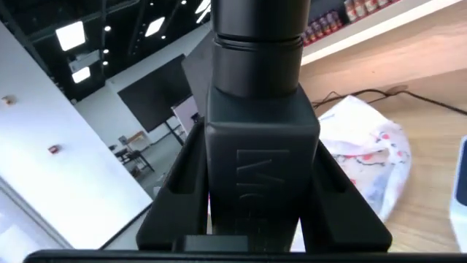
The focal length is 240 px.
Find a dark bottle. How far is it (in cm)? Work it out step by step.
Position in the image: (263, 124)
Edges: (206, 125), (319, 125)
Size in pixels = 319 − 206 = 113 px
Actual size ≈ 3.5 cm
Depth = focal length × actual size / size in pixels = 240 × 3.5 / 113 = 7.4 cm
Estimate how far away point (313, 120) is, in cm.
7.4
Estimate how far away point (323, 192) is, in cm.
7.9
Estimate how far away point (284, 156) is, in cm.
7.5
